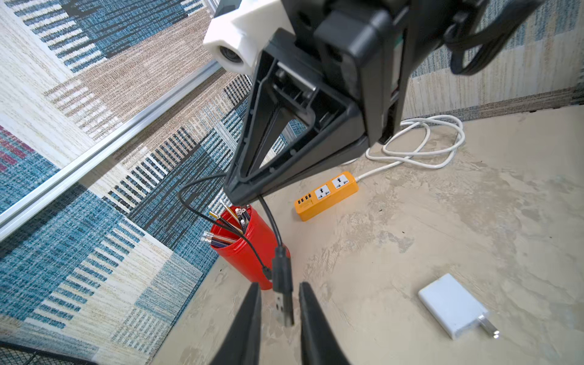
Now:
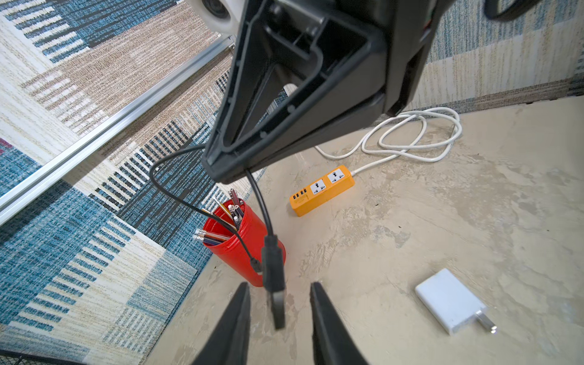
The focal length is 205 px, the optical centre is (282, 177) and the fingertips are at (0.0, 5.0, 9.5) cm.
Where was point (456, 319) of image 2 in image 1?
[459, 323]
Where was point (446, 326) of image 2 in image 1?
[449, 330]
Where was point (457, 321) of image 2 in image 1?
[460, 325]
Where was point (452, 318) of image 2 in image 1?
[455, 322]
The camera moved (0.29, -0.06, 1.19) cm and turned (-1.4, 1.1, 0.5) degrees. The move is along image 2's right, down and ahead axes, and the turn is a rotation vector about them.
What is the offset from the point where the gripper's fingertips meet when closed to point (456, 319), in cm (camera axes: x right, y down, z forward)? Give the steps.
Same point in image 1: (459, 323)
Lens distortion: small
Corrected for the turn = (459, 323) rotated by (1.4, -1.1, -0.5) degrees = (451, 312)
Disparity in y = 312 - 319 = -7 px, too small to triangulate
Estimated depth: about 23.8 cm
Right of the camera: about 20.3 cm
Down from the camera: about 15.6 cm
Offset = (right, down, depth) - fingertips = (20.3, 15.6, 23.8) - (0.0, 5.0, 9.5) = (20.3, 10.6, 14.3) cm
Between the fingers? no
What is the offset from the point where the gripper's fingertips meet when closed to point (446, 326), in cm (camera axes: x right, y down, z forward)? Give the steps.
Same point in image 1: (449, 330)
Lens distortion: small
Corrected for the turn = (449, 330) rotated by (1.4, -1.1, -0.5) degrees = (441, 319)
Disparity in y = 319 - 326 = -7 px, too small to triangulate
Estimated depth: about 24.1 cm
Right of the camera: about 19.4 cm
Down from the camera: about 16.5 cm
Offset = (right, down, depth) - fingertips = (19.4, 16.5, 24.1) - (0.0, 5.0, 9.5) = (19.4, 11.5, 14.6) cm
Between the fingers? no
